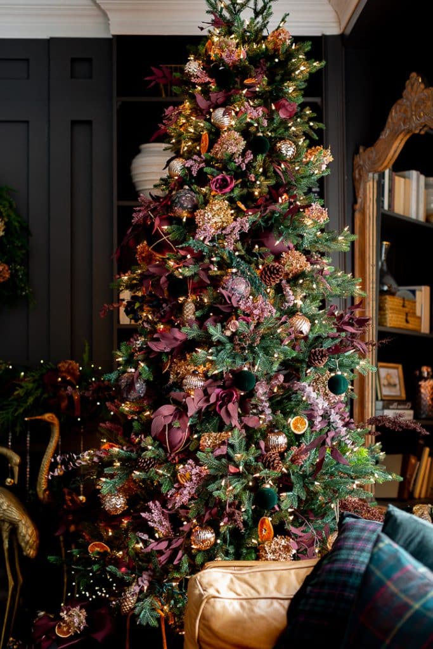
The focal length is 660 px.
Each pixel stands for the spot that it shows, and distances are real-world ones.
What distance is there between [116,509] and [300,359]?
2.50 feet

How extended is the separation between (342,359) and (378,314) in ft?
3.59

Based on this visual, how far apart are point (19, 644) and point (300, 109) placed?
8.81 feet

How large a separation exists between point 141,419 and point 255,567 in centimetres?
91

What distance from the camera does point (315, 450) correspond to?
6.60 ft

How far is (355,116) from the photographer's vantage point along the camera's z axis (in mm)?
3297

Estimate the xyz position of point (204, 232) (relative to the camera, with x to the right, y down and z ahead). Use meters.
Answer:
(-0.04, -0.28, 2.03)

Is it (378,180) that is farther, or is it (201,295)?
(378,180)

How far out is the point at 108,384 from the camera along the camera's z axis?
2686mm

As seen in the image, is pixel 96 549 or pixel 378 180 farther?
pixel 378 180

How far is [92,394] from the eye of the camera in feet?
8.88

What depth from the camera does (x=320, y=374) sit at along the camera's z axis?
6.85 ft

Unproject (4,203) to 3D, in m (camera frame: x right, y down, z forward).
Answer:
(-1.00, -0.57, 3.13)

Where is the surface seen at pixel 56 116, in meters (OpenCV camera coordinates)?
(-0.79, -1.02, 3.28)

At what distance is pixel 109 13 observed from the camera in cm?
316

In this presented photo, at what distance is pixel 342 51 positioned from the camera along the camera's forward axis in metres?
3.26

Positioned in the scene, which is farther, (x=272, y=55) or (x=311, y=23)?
(x=311, y=23)

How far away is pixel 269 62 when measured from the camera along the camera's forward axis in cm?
221

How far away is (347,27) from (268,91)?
1250 mm

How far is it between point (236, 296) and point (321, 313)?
0.32 metres

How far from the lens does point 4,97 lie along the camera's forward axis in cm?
329
